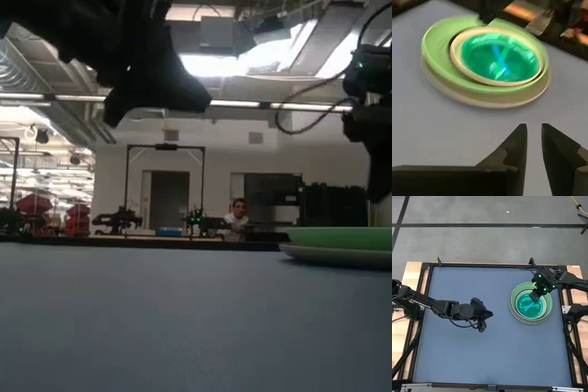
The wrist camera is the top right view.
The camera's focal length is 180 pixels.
Of the large grey plate at (483, 102) and the large light green plate at (436, 46), the one with less distance to the fingertips is the large grey plate.
The gap between the jaw tips and the medium white plate at (457, 50) is about 292 mm.
